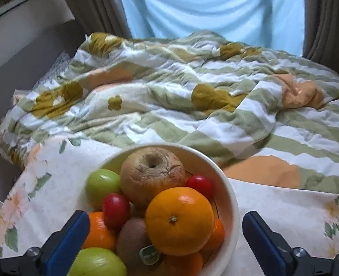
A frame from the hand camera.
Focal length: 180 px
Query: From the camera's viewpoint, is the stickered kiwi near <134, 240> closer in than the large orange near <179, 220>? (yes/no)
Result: no
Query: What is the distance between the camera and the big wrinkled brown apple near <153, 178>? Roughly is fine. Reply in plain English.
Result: The big wrinkled brown apple near <153, 178> lies at roughly 17 centimetres from the camera.
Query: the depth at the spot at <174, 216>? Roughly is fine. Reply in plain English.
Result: The camera sees the spot at <174, 216> at a depth of 13 centimetres.
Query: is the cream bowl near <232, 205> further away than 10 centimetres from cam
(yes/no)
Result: yes
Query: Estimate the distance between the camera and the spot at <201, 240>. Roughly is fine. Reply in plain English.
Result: Along the camera's viewing axis, the spot at <201, 240> is 12 centimetres out.
